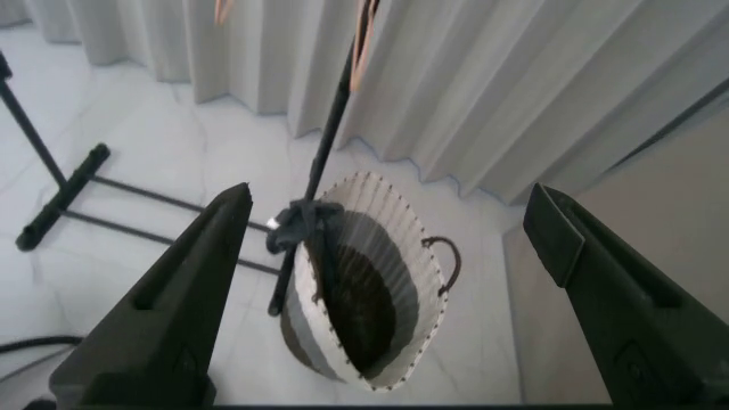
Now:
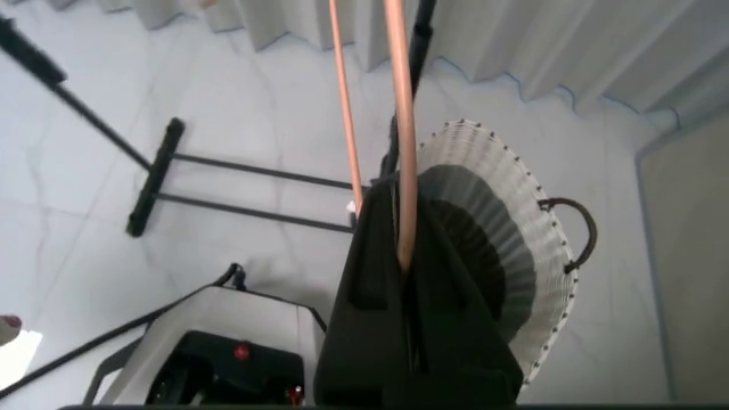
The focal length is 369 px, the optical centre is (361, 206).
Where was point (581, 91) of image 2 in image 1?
[464, 181]
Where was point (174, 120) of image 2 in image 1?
[101, 145]
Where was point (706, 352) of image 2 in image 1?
[549, 392]
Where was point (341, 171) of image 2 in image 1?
[259, 216]
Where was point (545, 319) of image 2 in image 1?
[422, 334]
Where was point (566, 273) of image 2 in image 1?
[439, 296]
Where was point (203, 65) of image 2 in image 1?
[142, 104]
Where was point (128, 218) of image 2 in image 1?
[23, 229]
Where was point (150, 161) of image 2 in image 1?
[66, 177]
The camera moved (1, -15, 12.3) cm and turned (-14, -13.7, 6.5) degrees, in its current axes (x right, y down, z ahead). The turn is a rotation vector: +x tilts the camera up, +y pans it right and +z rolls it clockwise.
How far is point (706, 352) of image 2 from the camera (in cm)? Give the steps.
Same point in image 1: (549, 392)
Lens distortion: small
Without the rotation = (549, 392) rotated by (14, 13.7, -6.5) degrees = (672, 282)
Parallax in y = 282 - 352 = -70 px
Pixels from centre = 282 - 206 = 76 px
Depth = (focal length × move down - pixels from centre × move ahead) / parallax = (369 × (-15) - 76 × 12.3) / (-70) = (-5535 - 934.8) / (-70) = -6469.8 / (-70) = 92.4 cm
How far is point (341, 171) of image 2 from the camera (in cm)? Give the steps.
Same point in image 1: (259, 216)
Lens distortion: small
Without the rotation = (259, 216) rotated by (14, 13.7, -6.5) degrees = (345, 132)
Parallax in y = 132 - 171 = -39 px
Pixels from centre = 132 - 206 = -74 px
Depth = (focal length × move down - pixels from centre × move ahead) / parallax = (369 × (-15) - (-74) × 12.3) / (-39) = (-5535 - (-910.2)) / (-39) = -4624.8 / (-39) = 118.6 cm
